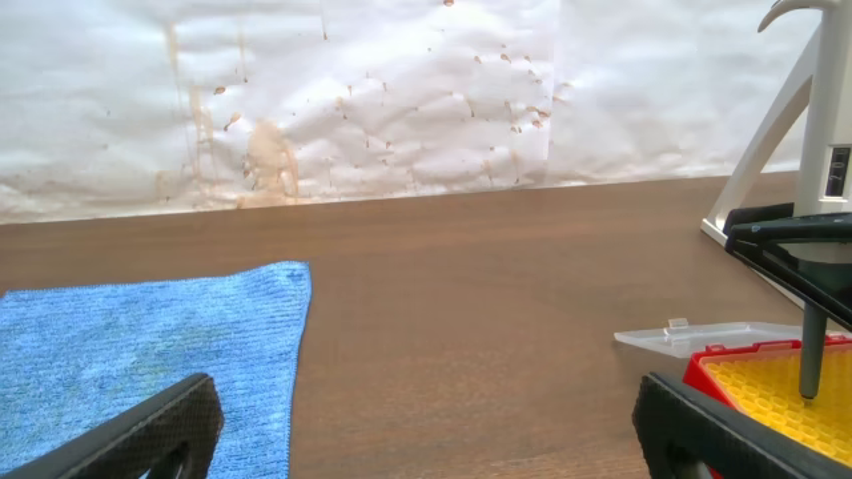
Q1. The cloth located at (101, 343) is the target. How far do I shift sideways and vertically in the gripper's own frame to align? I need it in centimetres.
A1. You'd move 28 centimetres to the left and 16 centimetres down.

